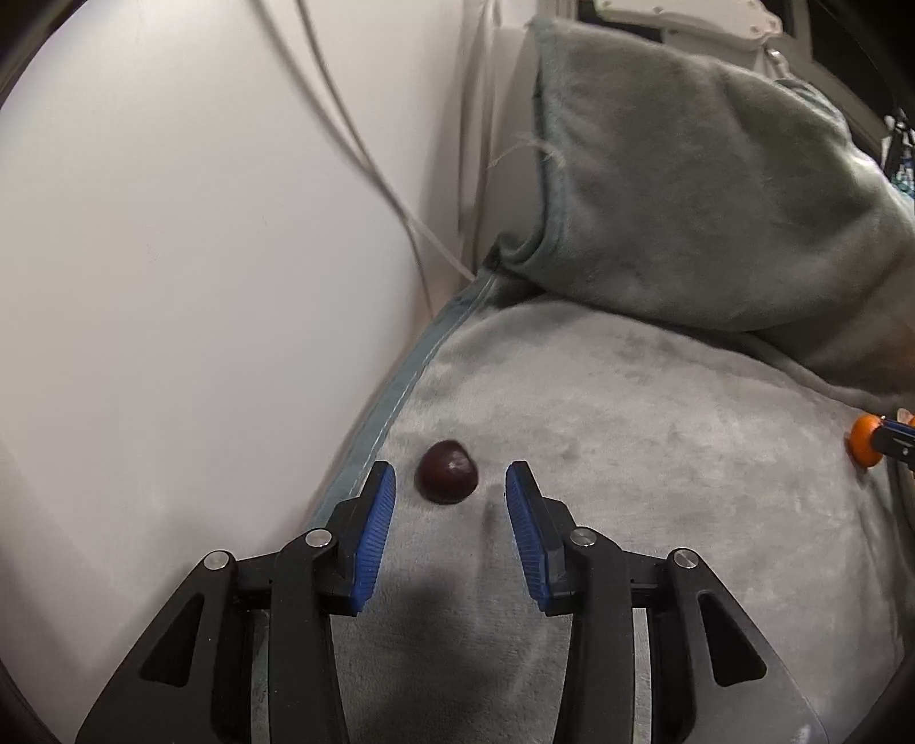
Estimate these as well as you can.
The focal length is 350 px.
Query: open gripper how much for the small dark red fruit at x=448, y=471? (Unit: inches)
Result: 0.9 in
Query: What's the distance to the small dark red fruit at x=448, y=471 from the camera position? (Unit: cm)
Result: 12.2 cm
